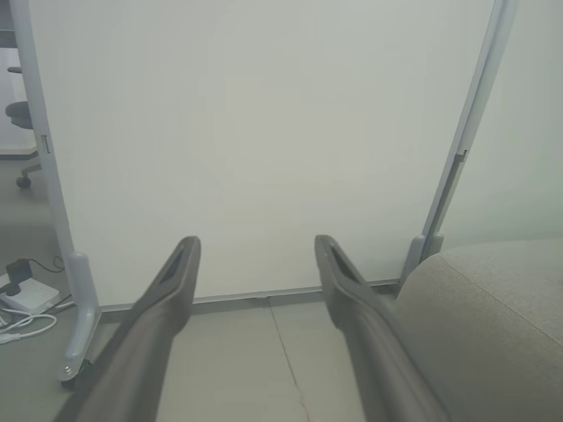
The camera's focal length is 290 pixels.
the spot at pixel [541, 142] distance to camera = 88 centimeters
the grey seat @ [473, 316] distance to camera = 49 centimeters
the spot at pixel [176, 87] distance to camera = 55 centimeters
